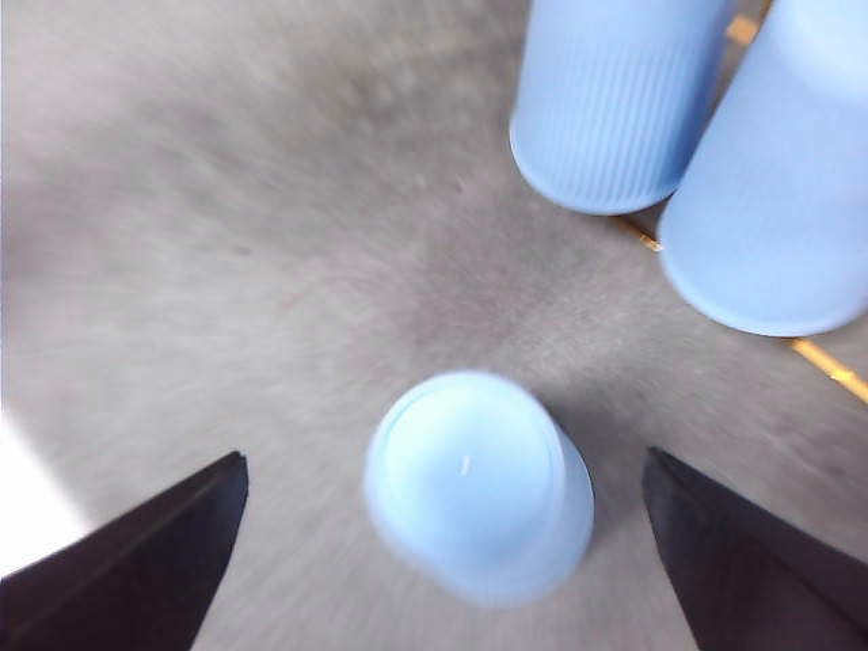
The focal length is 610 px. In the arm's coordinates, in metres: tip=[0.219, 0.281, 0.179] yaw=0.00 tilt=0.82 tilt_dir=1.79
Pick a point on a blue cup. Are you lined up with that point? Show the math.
Blue cup: pixel (764, 238)
Where the gripper would land if it went straight down: (487, 505)
Error right in the image: about 0.088 m
Error up in the image: about 0.081 m
Image right, in the arm's axes = (cos(yaw), sin(yaw)) = (cos(0.00), sin(0.00)) = (1.000, 0.000)
Image up, in the arm's axes = (-sin(yaw), cos(yaw)) = (0.000, 1.000)
Move = error right * image right + error up * image up = 0.088 * (1.000, 0.000) + 0.081 * (0.000, 1.000) = (0.088, 0.081) m
Goal = tip + move = (0.219, 0.281) + (0.088, 0.081) = (0.307, 0.362) m
Length of the move = sqrt(0.088^2 + 0.081^2) = 0.120 m
Lined up (within 0.02 m)? 0.120 >= 0.02, so no
